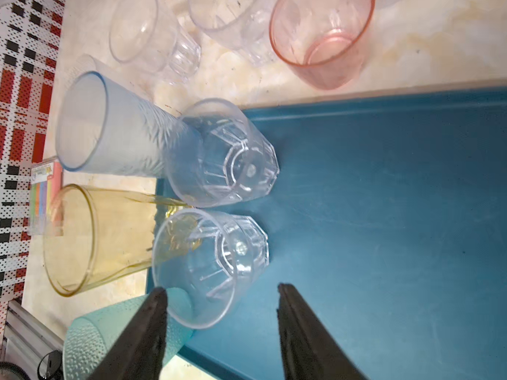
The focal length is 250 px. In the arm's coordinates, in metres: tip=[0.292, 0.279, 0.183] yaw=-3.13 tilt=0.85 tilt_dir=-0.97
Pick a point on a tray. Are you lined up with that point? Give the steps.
Tray: at (413, 215)
Where the gripper would land if lowered straight down: (317, 258)
Error right in the picture: about 0.076 m
Error up in the picture: about 0.036 m
Picture right, in the arm's axes = (cos(yaw), sin(yaw)) = (cos(-3.13), sin(-3.13)) = (-1.000, -0.012)
Picture up, in the arm's axes = (-sin(yaw), cos(yaw)) = (0.012, -1.000)
Move = error right * picture right + error up * picture up = 0.076 * (-1.000, -0.012) + 0.036 * (0.012, -1.000) = (-0.076, -0.037) m
New position = tip + move = (0.292, 0.279) + (-0.076, -0.037) = (0.216, 0.242) m
Distance to move = sqrt((-0.076)^2 + (-0.037)^2) = 0.085 m
Lined up (within 0.02 m)? 0.085 >= 0.02, so no
